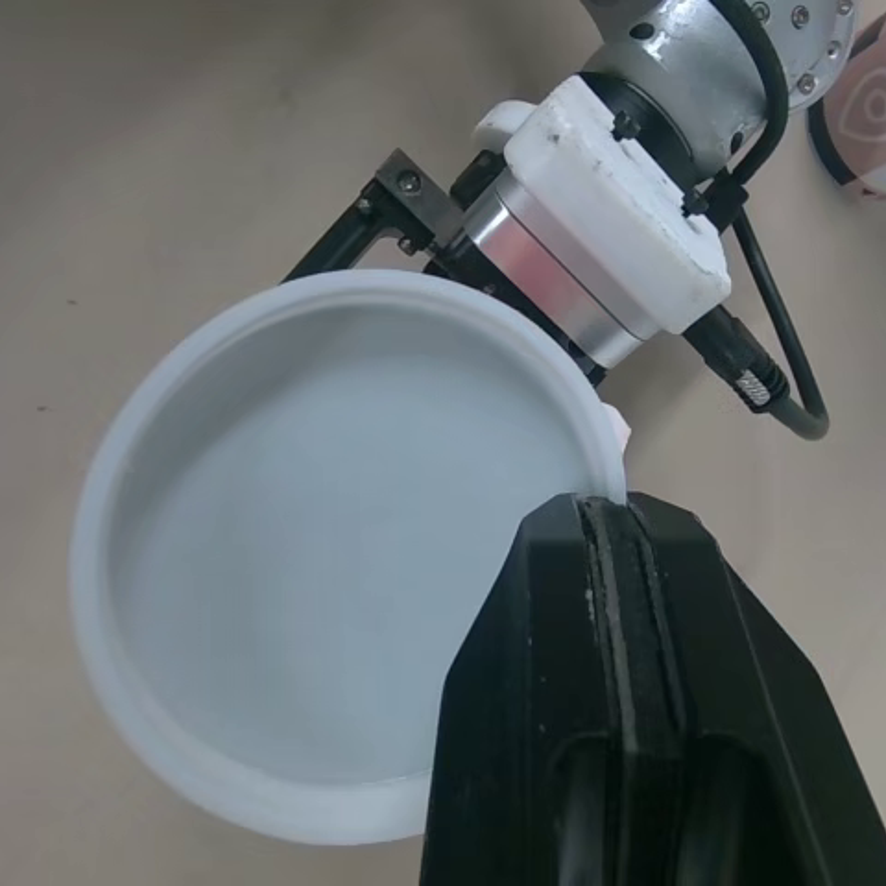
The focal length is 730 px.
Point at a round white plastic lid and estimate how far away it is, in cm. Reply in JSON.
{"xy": [311, 488], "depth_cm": 10.4}
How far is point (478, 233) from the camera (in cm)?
13.4
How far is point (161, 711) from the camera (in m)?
0.090
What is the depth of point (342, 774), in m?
0.097
